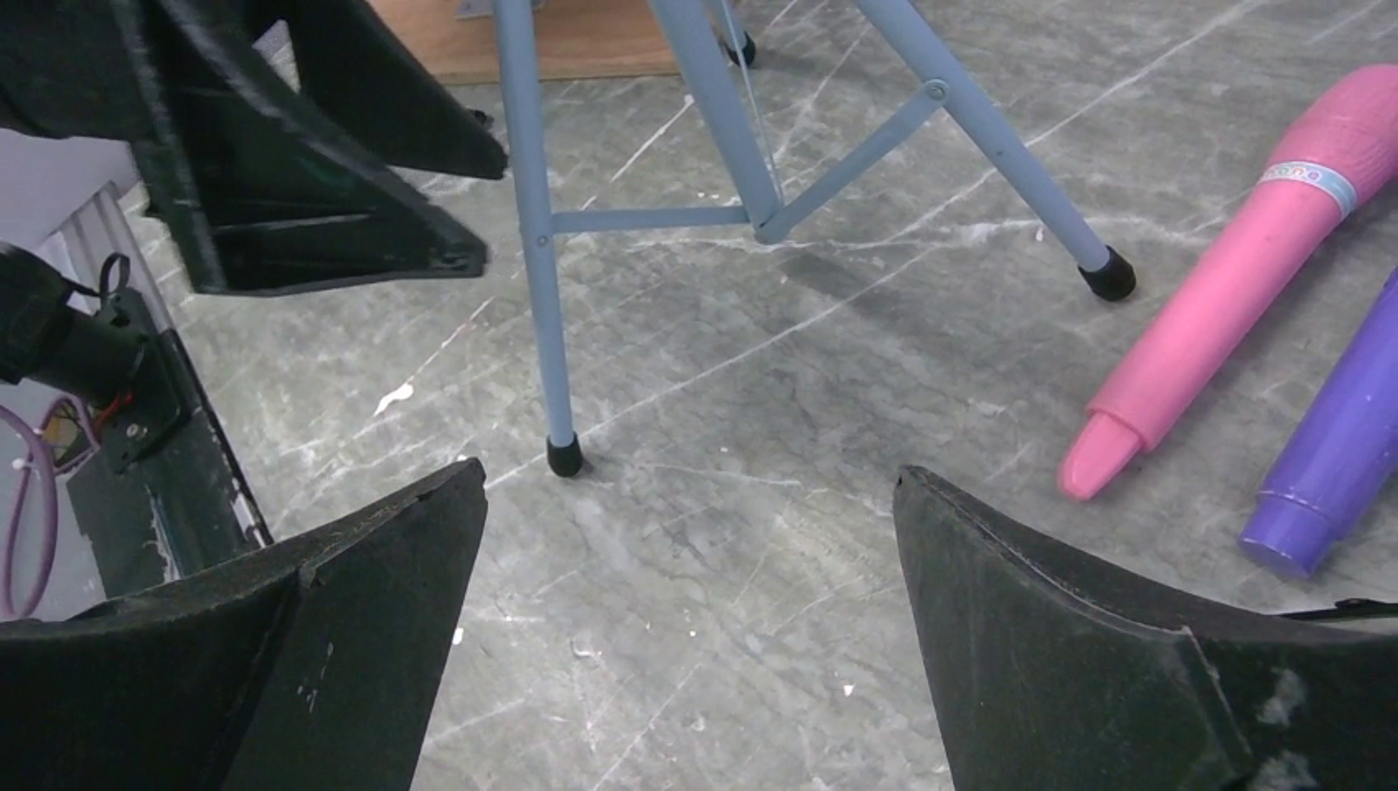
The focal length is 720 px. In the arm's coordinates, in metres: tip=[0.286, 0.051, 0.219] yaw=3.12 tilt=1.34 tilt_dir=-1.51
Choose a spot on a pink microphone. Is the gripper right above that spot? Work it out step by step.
Pink microphone: pixel (1332, 165)
Spot straight below the gripper: (851, 624)
Offset right in the picture ≈ 0.227 m
Offset up in the picture ≈ 0.172 m
Picture right, in the arm's axes = (cos(yaw), sin(yaw)) = (cos(3.12), sin(3.12)) = (-1.000, 0.022)
Picture up, in the arm's axes = (-sin(yaw), cos(yaw)) = (-0.022, -1.000)
Move = offset right × picture right + offset up × picture up = 0.227 × (-1.000, 0.022) + 0.172 × (-0.022, -1.000) = (-0.231, -0.167) m
Goal = tip + move = (0.286, 0.051) + (-0.231, -0.167) = (0.055, -0.116) m
Distance to move = √((-0.231)² + (-0.167)²) = 0.285 m
Lined up (within 0.02 m)? 0.285 ≥ 0.02, so no
